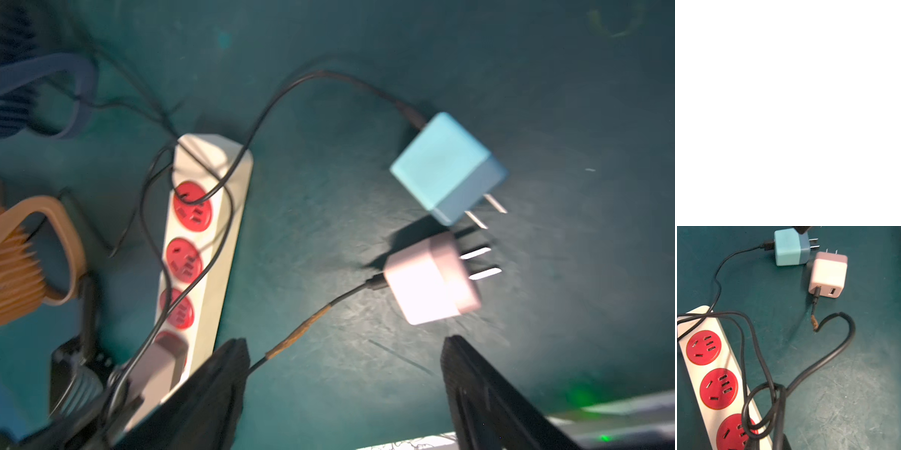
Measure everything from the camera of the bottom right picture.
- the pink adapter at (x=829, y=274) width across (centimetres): 4.0
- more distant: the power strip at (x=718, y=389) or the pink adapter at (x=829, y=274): pink adapter
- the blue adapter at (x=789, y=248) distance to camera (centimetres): 21.3
